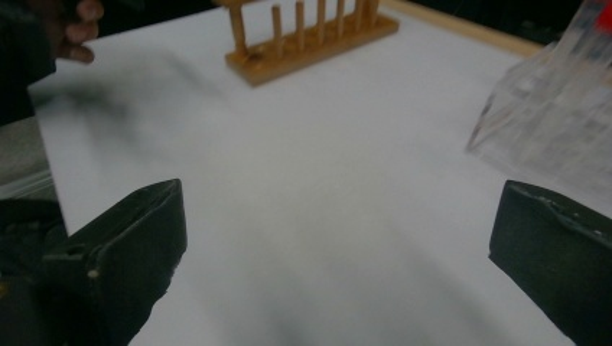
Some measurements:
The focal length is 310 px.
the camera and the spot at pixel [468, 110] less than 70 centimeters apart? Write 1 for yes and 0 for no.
1
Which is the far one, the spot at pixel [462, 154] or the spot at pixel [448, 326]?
spot at pixel [462, 154]
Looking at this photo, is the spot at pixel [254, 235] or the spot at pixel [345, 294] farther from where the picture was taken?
spot at pixel [254, 235]
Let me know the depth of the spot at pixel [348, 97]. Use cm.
33.9
